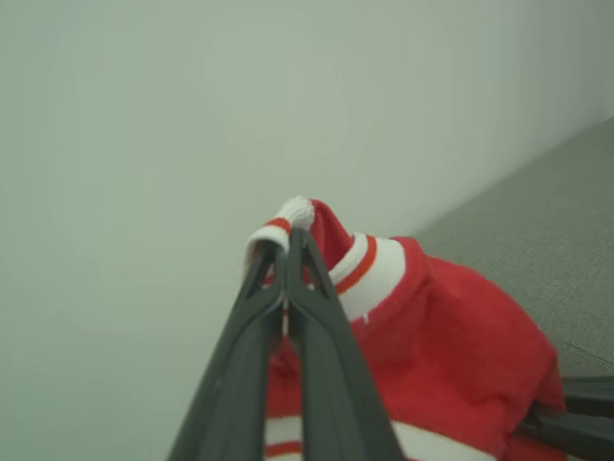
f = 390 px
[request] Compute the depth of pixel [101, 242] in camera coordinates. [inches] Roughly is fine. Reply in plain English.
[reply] The distance from the camera to pixel [101, 242] is 17 inches.
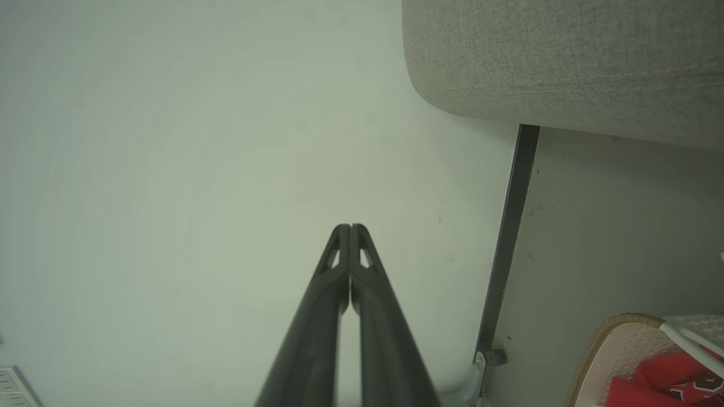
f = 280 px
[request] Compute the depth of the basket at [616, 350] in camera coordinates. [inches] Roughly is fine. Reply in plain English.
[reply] The distance from the camera to the basket at [616, 350] is 14 inches.
